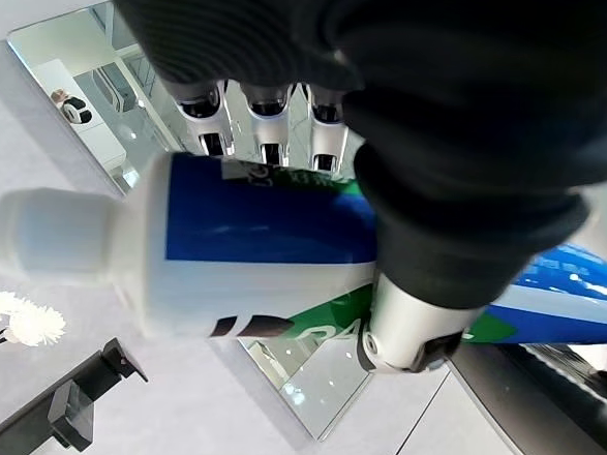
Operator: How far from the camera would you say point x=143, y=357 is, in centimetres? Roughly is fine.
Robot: 44 cm or so.
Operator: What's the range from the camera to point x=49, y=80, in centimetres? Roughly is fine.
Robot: Maybe 41 cm.
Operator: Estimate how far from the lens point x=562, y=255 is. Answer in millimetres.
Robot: The camera is 113 mm from point x=562, y=255.
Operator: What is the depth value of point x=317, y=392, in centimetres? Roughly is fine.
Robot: Roughly 56 cm from the viewpoint.
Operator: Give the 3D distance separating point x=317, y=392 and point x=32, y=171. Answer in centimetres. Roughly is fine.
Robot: That's roughly 52 cm.
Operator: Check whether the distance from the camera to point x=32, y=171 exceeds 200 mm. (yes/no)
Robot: Yes.
